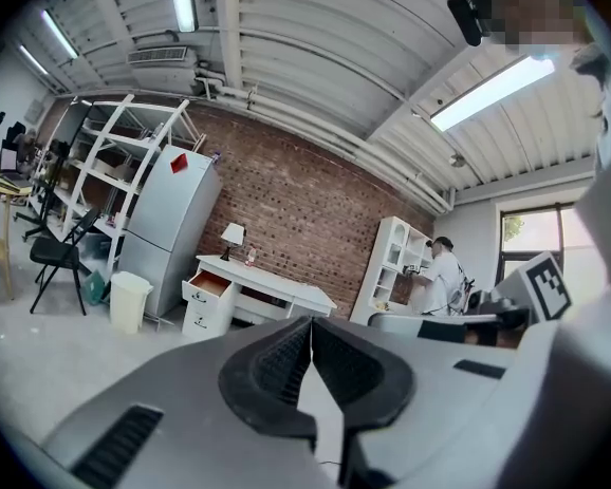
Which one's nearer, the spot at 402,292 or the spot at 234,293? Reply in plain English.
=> The spot at 234,293 is nearer.
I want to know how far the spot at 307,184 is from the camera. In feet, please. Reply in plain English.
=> The depth is 7 ft.
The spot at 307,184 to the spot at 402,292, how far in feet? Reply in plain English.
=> 7 ft or so.
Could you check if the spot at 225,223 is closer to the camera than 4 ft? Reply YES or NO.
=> NO
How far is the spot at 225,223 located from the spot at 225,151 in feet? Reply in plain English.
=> About 3 ft.
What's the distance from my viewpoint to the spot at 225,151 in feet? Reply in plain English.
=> Maybe 6 ft.
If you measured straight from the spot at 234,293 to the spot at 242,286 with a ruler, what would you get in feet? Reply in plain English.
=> Somewhere around 1 ft.
